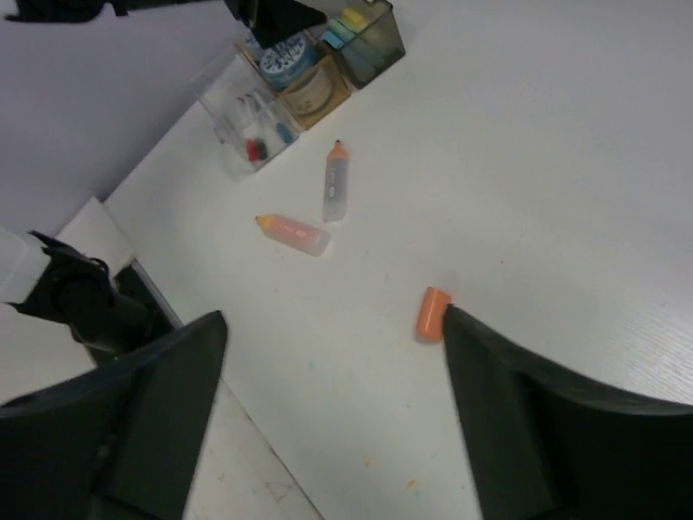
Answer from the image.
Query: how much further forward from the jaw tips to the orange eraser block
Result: 12.1 cm
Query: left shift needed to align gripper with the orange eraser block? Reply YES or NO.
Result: NO
